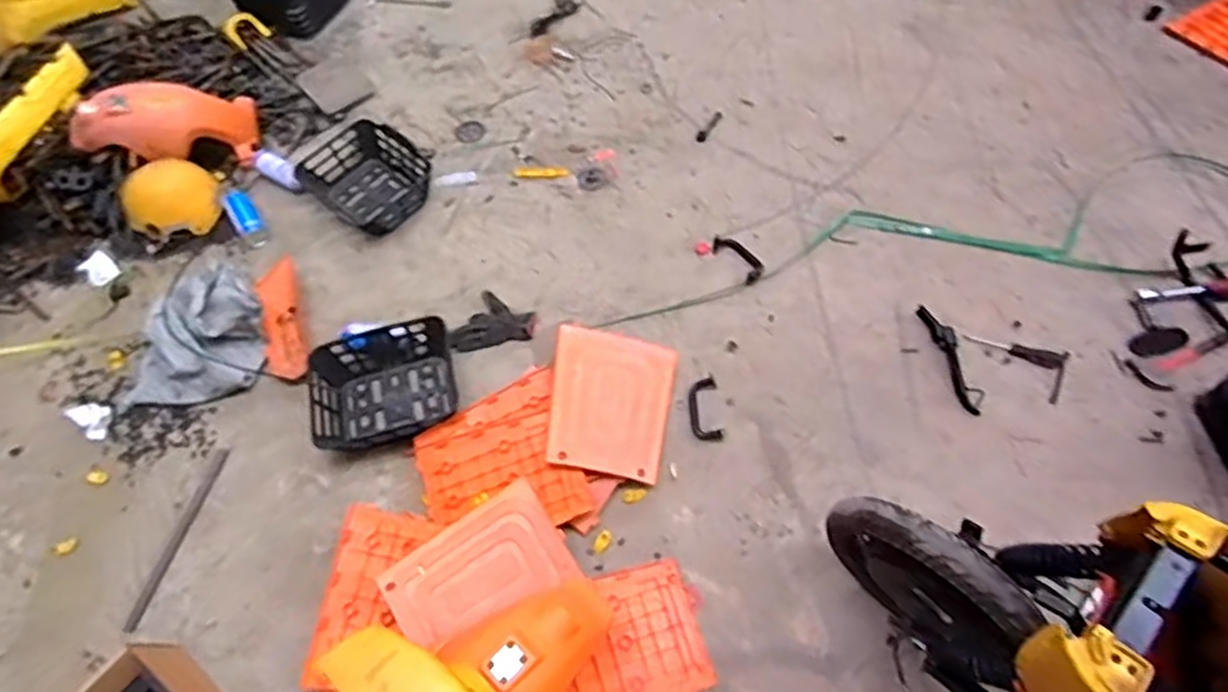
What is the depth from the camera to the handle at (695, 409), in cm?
155.1
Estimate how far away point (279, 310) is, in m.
1.69
